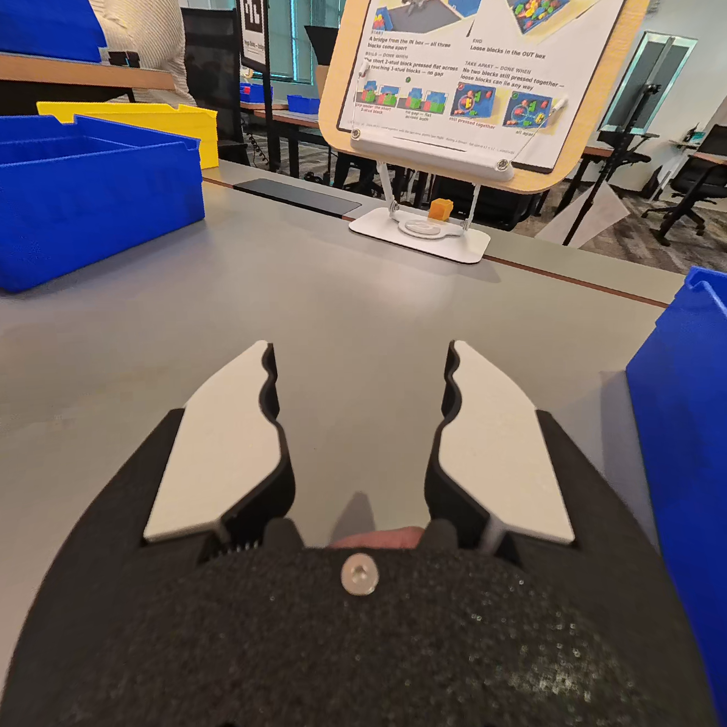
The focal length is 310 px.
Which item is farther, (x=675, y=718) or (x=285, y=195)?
(x=285, y=195)

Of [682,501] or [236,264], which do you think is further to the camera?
[236,264]

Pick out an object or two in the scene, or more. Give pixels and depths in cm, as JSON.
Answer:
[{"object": "small orange block", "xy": [440, 208], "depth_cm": 59.1}, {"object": "yellow bin", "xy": [157, 118], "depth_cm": 55.9}, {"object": "blue bin", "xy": [90, 204], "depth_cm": 31.7}, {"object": "white stand", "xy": [421, 232], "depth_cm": 51.6}]

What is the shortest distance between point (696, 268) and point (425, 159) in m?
0.297

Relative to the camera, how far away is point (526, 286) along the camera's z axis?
430 millimetres

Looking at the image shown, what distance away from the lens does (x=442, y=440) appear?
0.256ft

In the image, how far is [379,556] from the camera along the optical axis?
52 mm

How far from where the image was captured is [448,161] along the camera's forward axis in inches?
14.73

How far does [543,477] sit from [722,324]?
22.1 cm

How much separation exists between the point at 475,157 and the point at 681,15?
6580 mm

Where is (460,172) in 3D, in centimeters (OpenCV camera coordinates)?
(12.2, -24.0, 38.3)

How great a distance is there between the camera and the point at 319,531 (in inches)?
6.63

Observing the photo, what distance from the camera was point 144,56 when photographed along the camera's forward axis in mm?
828

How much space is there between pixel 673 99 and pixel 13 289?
22.924ft

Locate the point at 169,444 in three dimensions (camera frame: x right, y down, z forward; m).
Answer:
(-0.049, 0.020, 0.076)

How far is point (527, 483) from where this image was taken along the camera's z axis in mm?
68

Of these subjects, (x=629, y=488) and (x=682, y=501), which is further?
(x=629, y=488)

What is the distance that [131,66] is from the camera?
2.200ft
